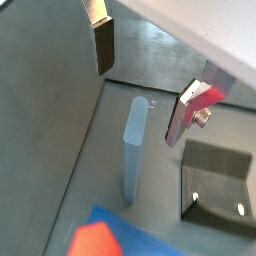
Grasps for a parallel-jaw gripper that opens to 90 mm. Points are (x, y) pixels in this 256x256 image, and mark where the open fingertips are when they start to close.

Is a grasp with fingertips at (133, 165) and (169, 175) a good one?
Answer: No

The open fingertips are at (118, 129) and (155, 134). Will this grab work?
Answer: Yes

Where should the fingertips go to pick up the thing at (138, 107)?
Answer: [[119, 134], [152, 143]]

